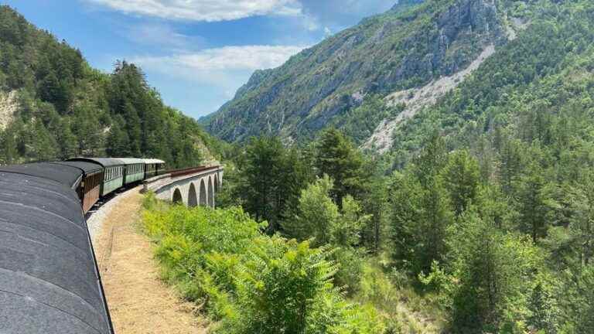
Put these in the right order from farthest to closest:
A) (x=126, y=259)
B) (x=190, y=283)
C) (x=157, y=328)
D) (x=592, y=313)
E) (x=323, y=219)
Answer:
(x=323, y=219) > (x=592, y=313) > (x=126, y=259) > (x=190, y=283) > (x=157, y=328)

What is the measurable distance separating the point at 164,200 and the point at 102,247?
17056 millimetres

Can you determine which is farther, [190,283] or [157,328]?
[190,283]

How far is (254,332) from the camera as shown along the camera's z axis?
297 inches

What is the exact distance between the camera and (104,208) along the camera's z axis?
22.1 m

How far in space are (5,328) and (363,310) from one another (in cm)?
1430

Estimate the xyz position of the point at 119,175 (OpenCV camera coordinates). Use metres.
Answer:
(-12.49, 0.57, 27.62)

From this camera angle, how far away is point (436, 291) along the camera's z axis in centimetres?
2975

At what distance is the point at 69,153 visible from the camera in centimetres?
7844

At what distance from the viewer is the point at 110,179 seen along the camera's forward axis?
2495cm

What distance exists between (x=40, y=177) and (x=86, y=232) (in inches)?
159

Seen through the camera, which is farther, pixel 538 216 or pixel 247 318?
pixel 538 216

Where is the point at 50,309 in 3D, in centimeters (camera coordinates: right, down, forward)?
(-171, 99, 273)

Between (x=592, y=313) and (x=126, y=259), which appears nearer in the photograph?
(x=126, y=259)

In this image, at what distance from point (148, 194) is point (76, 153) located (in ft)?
208

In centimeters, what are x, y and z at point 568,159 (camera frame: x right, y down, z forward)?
(4963, -134, 7169)

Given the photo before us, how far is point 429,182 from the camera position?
42.9 meters

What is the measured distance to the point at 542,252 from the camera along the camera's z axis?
3519 centimetres

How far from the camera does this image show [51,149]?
73.9 meters

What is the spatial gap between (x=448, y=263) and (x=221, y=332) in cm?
2603

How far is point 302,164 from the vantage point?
1736 inches

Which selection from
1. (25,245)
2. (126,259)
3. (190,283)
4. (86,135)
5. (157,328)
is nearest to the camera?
(25,245)

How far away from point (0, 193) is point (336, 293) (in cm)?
631
